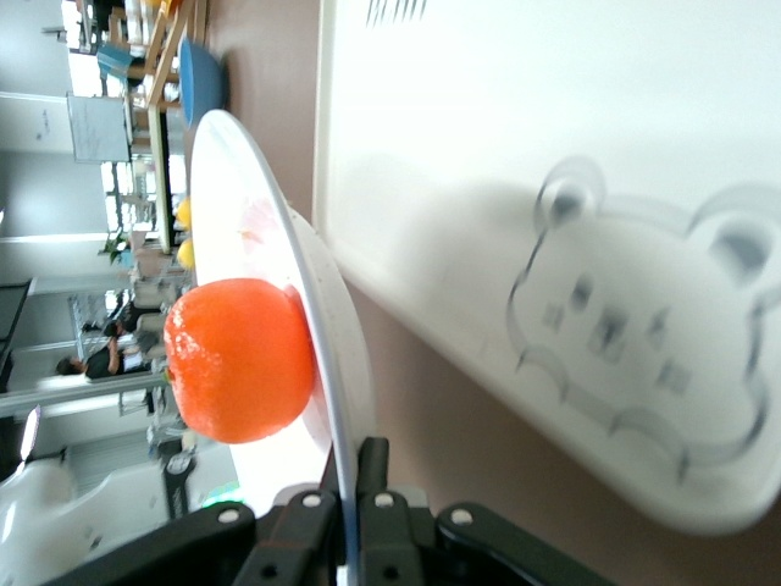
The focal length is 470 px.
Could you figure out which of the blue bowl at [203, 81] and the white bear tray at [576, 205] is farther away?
the blue bowl
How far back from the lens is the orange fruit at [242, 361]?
roughly 18.3 centimetres
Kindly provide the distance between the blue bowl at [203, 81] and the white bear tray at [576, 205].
roughly 70.3 centimetres
